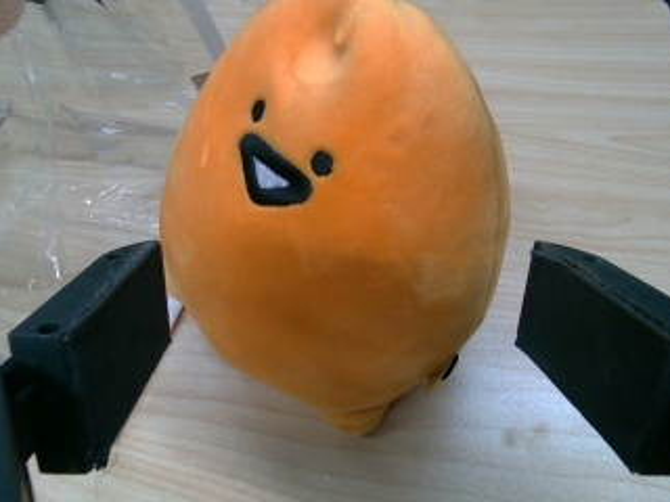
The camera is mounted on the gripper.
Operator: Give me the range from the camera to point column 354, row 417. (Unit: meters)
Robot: 0.16
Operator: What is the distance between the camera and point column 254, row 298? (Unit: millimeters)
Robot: 128
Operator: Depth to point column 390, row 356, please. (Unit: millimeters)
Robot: 129
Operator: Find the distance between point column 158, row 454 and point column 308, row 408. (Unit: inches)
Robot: 3
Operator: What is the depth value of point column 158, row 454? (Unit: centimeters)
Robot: 19
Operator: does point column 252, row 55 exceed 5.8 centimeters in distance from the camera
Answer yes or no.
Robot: Yes
